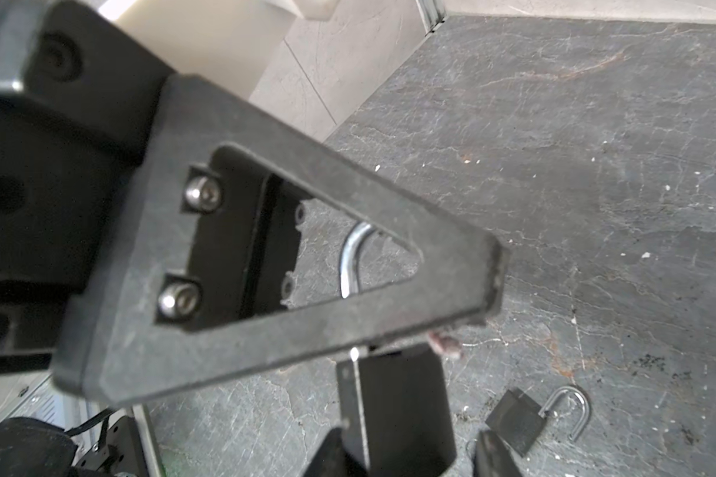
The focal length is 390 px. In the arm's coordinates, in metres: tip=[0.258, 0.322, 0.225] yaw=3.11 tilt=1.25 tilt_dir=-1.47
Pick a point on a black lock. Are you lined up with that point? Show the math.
Black lock: at (397, 437)
Spot straight below the gripper: (409, 446)
Offset right in the image ≈ 0.004 m
Offset up in the image ≈ -0.002 m
Image right, in the arm's axes = (cos(yaw), sin(yaw)) = (cos(3.11), sin(3.11)) = (-1.000, 0.032)
Image up, in the arm's axes = (-sin(yaw), cos(yaw)) = (-0.032, -1.000)
Move = offset right × image right + offset up × image up = 0.004 × (-1.000, 0.032) + (-0.002) × (-0.032, -1.000) = (-0.004, 0.002) m
Target = tip + move = (0.258, 0.322) + (-0.004, 0.002) = (0.254, 0.324) m
Distance to move = √((-0.004)² + 0.002²) = 0.004 m
Lined up (within 0.02 m)? 0.004 < 0.02, so yes
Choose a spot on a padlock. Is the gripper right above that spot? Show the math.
Padlock: at (518, 417)
Spot straight below the gripper: (409, 446)
Offset right in the image ≈ 0.003 m
Offset up in the image ≈ 0.068 m
Image right, in the arm's axes = (cos(yaw), sin(yaw)) = (cos(3.11), sin(3.11)) = (-1.000, 0.032)
Image up, in the arm's axes = (-sin(yaw), cos(yaw)) = (-0.032, -1.000)
Move = offset right × image right + offset up × image up = 0.003 × (-1.000, 0.032) + 0.068 × (-0.032, -1.000) = (-0.005, -0.068) m
Target = tip + move = (0.258, 0.322) + (-0.005, -0.068) = (0.253, 0.254) m
Distance to move = √((-0.005)² + (-0.068)²) = 0.068 m
Lined up (within 0.02 m)? 0.068 ≥ 0.02, so no
